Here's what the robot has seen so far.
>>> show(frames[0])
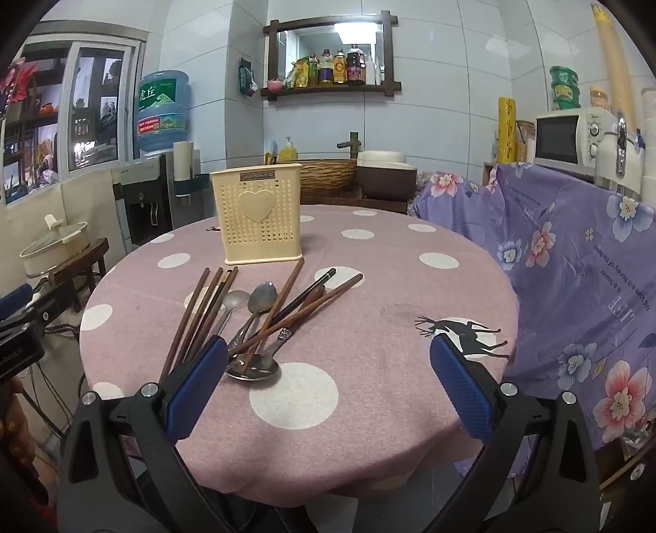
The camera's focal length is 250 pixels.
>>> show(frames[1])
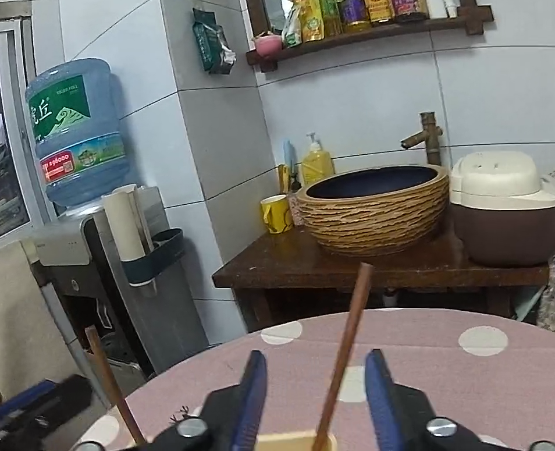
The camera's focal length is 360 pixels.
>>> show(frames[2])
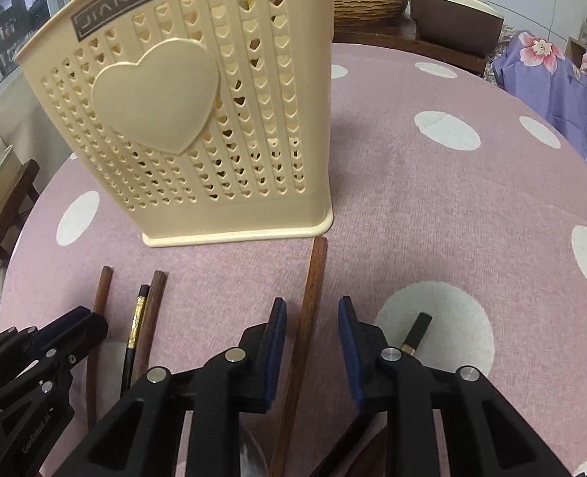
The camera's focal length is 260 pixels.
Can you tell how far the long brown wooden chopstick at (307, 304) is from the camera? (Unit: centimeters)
roughly 12.9 cm
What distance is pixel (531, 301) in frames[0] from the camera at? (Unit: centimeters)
roughly 59.6 cm
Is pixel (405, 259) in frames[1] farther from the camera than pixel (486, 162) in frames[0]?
nope
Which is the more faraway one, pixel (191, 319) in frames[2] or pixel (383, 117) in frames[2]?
pixel (383, 117) in frames[2]
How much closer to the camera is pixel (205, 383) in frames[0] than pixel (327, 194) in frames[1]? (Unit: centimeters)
89.7 cm
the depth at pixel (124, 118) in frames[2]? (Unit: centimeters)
roughly 8.3 cm
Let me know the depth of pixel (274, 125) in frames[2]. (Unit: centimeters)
roughly 9.5 cm
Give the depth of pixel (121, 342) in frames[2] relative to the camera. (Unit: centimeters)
roughly 12.9 cm
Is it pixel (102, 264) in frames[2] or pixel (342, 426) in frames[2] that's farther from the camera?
pixel (102, 264) in frames[2]
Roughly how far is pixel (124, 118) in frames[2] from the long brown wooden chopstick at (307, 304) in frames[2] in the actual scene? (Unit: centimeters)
roughly 12.1 cm
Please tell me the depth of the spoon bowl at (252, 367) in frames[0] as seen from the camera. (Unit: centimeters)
roughly 19.7 cm
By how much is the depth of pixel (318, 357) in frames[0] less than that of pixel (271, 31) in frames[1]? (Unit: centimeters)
86.9 cm
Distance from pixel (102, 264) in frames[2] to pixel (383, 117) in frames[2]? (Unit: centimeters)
roughly 27.6 cm
